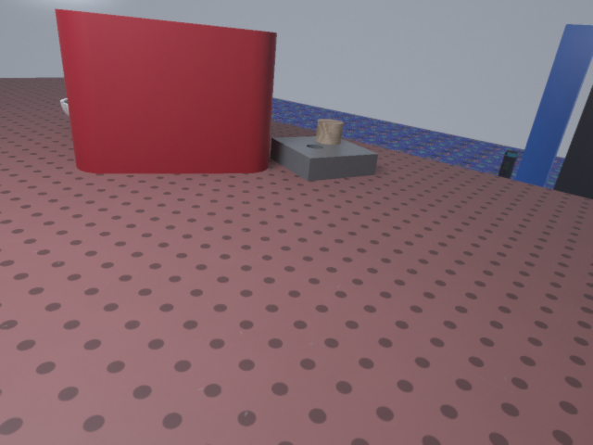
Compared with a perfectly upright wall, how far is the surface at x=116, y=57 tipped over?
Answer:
0°
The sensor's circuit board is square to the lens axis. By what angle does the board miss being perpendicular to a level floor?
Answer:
24°
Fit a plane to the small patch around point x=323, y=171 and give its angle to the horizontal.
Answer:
90°
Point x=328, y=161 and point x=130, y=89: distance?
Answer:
25 cm
